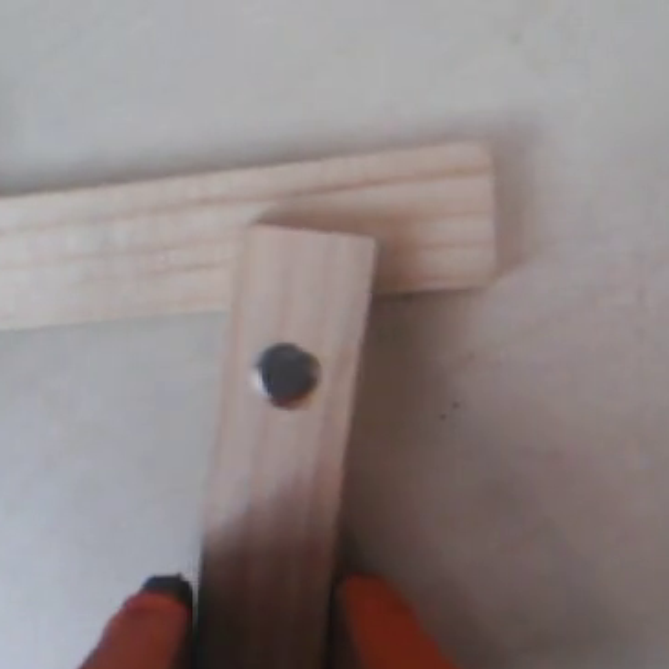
<question>From the camera's angle, does the holed wooden stick at (285, 457) head right if it's pushed at the plain stick at (54, 259)?</question>
<answer>No.</answer>
<question>From this camera angle, which side of the holed wooden stick at (285, 457) should you search to find the plain stick at (54, 259): left or right?</question>
<answer>Left.</answer>
<question>Measuring distance in pixels from the image's bottom edge, which of the holed wooden stick at (285, 457) or the plain stick at (54, 259) is closer?</question>
<answer>The holed wooden stick.</answer>
